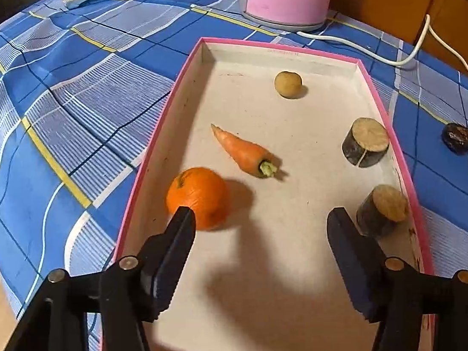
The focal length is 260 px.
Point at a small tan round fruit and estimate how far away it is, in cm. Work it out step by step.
Pixel: (288, 84)
Opposite edges: (284, 71), (293, 98)
Span in the image = √((293 - 284)² + (98 - 71)²) = 28 px
True span ≈ 2.8 cm
Distance from the camera = focal length × true span / span in the image = 260 × 2.8 / 28 = 26.0 cm
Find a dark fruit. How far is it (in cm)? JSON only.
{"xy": [459, 136], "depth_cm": 23.5}
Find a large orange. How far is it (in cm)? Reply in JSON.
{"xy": [196, 197], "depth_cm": 14.1}
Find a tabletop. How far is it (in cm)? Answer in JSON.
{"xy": [61, 84], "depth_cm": 23.9}
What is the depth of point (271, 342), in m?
0.12
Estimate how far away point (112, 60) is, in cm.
28.3
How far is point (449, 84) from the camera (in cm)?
35.6
